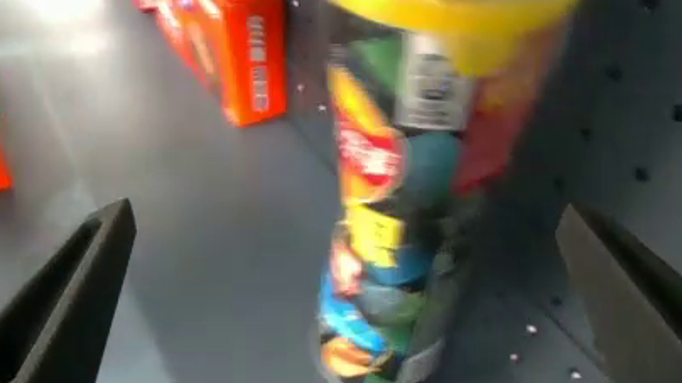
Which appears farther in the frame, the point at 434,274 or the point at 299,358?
the point at 299,358

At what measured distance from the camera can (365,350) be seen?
0.254 meters

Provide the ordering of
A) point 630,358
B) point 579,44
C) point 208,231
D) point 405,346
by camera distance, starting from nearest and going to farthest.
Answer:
1. point 630,358
2. point 579,44
3. point 405,346
4. point 208,231

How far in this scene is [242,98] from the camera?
0.406 metres

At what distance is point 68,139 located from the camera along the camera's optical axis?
401 mm

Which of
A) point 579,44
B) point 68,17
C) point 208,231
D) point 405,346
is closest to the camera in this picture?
point 579,44

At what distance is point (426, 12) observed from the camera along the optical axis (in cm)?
15.5

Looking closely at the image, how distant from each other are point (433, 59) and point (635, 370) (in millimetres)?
100

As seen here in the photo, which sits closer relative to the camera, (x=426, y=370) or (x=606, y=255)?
(x=606, y=255)

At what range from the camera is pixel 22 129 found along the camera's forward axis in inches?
15.98

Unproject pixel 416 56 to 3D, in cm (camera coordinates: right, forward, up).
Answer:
(2.1, 16.5, 3.8)

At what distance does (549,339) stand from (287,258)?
0.154 meters

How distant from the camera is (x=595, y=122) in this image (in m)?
0.199

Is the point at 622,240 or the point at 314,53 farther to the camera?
the point at 314,53

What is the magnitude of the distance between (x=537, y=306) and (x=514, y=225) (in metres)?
0.039

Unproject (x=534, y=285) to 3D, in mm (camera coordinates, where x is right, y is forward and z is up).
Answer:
(87, 254, -43)

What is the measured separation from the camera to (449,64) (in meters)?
0.165

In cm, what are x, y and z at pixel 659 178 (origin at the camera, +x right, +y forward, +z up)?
(10.0, 18.2, 0.4)

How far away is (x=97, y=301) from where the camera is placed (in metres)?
0.096

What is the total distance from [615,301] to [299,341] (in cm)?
21.9

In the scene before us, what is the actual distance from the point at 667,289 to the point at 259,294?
0.818 feet

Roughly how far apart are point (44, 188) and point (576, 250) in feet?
1.146

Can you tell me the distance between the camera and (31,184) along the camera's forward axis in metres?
0.366
